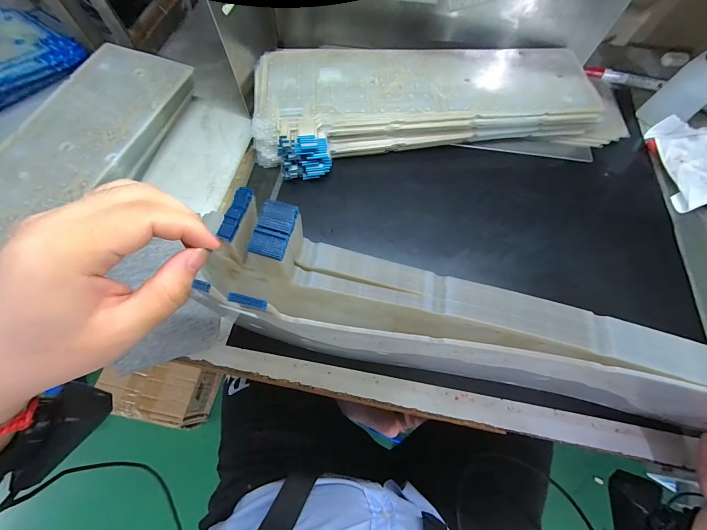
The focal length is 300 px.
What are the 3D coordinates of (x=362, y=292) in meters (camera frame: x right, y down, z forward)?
(0.006, 0.018, 0.191)

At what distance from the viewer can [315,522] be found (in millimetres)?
316

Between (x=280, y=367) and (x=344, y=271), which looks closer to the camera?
(x=344, y=271)

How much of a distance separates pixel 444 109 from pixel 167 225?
0.348 meters

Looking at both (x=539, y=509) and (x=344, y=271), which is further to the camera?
(x=539, y=509)

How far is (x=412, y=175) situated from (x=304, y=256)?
24.1 cm

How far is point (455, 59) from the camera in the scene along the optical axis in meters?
0.412

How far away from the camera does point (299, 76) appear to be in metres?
0.393

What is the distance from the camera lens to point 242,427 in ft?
1.578

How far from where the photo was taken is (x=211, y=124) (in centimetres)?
41.5

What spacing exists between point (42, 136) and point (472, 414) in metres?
0.528

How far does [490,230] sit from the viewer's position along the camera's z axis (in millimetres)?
355

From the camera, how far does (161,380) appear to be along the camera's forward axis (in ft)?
2.834

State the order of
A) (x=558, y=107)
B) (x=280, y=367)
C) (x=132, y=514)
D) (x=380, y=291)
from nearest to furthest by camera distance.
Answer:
(x=380, y=291) < (x=280, y=367) < (x=558, y=107) < (x=132, y=514)

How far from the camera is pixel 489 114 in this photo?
1.216 ft

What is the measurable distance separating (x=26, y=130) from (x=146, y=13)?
0.326 metres

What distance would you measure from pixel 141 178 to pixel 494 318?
0.409m

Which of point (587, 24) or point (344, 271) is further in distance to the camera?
point (587, 24)

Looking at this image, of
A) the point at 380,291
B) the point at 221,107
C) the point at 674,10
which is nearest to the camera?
the point at 380,291

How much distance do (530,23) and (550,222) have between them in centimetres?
28.8

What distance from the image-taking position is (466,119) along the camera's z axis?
0.369m

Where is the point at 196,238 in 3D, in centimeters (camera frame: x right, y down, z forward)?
(-8.7, -1.5, 16.6)

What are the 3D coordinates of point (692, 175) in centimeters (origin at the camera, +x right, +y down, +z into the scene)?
(43.0, -11.3, 37.8)
